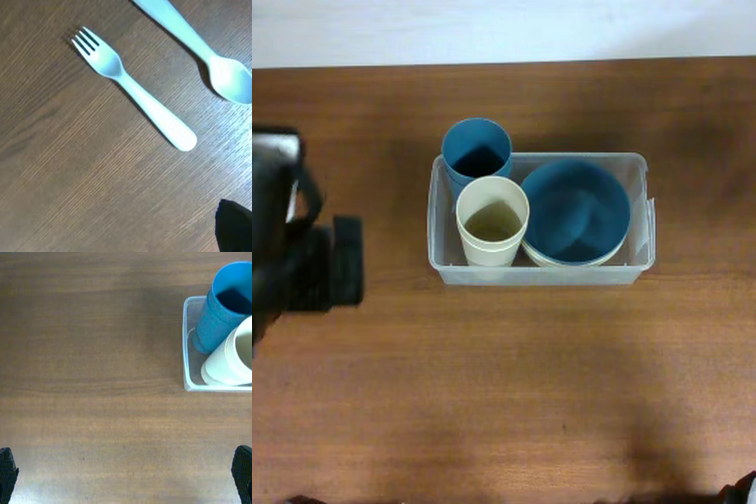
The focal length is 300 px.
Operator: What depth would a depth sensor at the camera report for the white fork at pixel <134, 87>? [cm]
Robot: 29.9
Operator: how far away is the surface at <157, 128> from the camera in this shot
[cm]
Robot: 31.7
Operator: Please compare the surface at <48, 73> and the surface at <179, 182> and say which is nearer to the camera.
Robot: surface at <48, 73>
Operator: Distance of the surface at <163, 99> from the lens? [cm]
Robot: 31.1
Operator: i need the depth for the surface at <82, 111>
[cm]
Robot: 30.2
